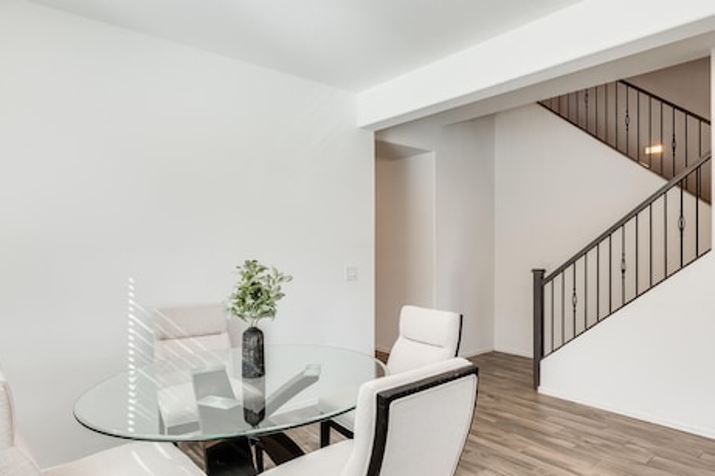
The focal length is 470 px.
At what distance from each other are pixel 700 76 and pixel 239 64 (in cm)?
483

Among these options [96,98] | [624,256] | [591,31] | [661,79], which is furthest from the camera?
[661,79]

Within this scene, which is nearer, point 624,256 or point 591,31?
point 591,31

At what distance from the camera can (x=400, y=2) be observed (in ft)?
8.81

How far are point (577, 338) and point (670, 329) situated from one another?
735 millimetres

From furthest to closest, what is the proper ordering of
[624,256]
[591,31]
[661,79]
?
[661,79], [624,256], [591,31]

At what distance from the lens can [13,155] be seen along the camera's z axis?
2758mm

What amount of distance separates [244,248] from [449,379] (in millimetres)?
2482

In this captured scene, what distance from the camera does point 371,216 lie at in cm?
438

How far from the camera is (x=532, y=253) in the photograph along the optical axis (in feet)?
17.7

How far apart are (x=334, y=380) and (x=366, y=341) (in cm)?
211

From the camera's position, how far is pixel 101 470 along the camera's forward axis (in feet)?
5.92

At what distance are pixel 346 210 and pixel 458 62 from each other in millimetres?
1555

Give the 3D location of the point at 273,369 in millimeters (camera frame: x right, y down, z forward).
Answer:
(-420, 675, 2439)

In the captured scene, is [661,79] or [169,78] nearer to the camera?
[169,78]

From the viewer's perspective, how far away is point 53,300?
2853 millimetres

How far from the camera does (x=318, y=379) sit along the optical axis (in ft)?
7.43

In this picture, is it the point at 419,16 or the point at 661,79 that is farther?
the point at 661,79

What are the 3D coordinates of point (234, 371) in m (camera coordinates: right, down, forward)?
(-0.61, 0.67, 2.42)

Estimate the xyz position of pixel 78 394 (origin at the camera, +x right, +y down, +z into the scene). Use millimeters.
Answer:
(-1639, 929, 2910)

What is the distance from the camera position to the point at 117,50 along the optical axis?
310cm

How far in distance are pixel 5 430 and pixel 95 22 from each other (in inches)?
100

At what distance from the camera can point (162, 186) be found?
3.24m
